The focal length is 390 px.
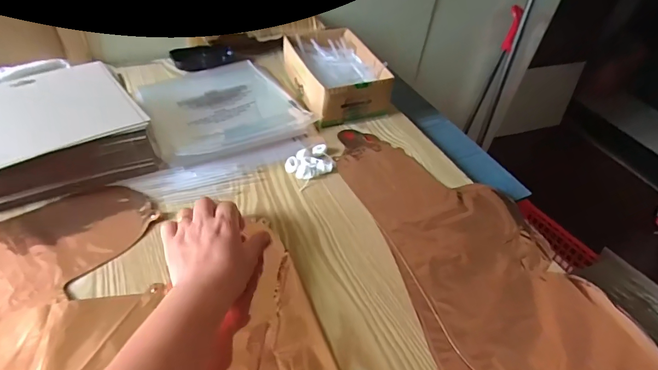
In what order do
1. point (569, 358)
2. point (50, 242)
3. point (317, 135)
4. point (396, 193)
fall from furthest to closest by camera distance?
point (317, 135)
point (396, 193)
point (50, 242)
point (569, 358)

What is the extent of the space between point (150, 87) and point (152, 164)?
204mm

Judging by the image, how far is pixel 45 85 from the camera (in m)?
0.548

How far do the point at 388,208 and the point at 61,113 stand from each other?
47.0 centimetres

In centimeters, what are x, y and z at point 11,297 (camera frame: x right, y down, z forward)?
(-30.8, 10.9, 38.2)

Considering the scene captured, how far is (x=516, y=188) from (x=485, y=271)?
19.6 centimetres

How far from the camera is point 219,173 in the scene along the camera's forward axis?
1.743ft

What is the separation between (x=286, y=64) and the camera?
28.50 inches

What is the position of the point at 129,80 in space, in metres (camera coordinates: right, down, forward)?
(-0.346, -0.182, 0.682)

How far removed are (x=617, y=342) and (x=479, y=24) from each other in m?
0.994

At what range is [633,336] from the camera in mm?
422

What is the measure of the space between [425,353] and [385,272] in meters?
0.094

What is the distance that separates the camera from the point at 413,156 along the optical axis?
0.606m

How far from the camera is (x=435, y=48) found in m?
1.303

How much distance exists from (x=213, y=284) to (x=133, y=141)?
0.805ft

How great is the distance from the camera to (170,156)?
54.0 centimetres

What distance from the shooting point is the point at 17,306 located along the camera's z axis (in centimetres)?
37.6

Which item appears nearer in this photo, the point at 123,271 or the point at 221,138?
the point at 123,271

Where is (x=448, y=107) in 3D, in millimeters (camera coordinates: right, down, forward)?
(420, -272, 1381)

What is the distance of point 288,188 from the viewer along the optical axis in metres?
0.528

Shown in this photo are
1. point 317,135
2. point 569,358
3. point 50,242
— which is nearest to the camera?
point 569,358

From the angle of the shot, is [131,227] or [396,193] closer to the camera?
[131,227]

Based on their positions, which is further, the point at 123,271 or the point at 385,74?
the point at 385,74
